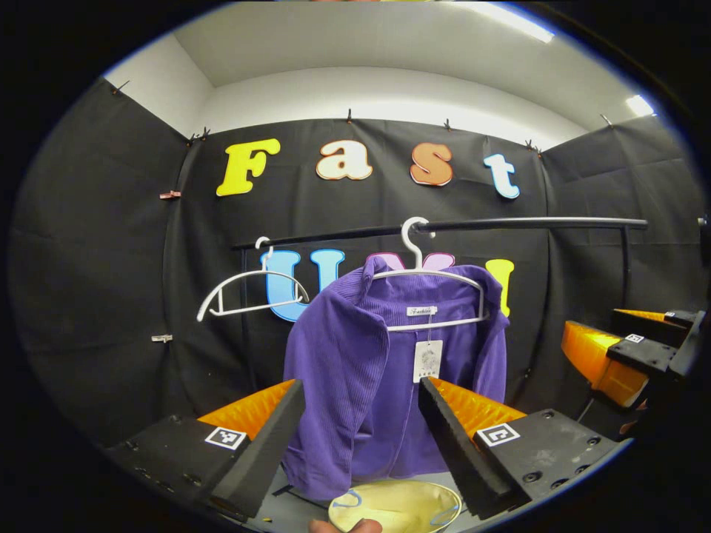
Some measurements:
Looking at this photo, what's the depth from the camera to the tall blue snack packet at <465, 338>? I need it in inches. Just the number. not in the image
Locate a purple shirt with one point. <374, 370>
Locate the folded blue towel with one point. not in view
